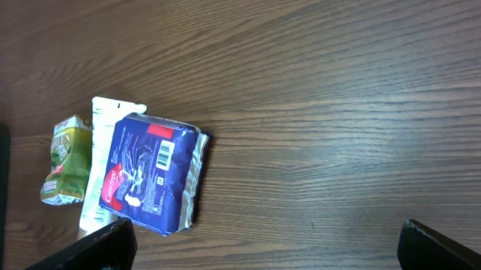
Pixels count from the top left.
**To crop this photo so the green packet located at x=65, y=184 is cut out but the purple pack stays in, which side should be trimmed: right or left? Return JSON.**
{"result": "left"}

**If the green packet located at x=65, y=184 and the purple pack were packed into a tray keeping their left-to-right order from the photo, which end would the green packet located at x=65, y=184 go in, right or left? Return JSON.**
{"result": "left"}

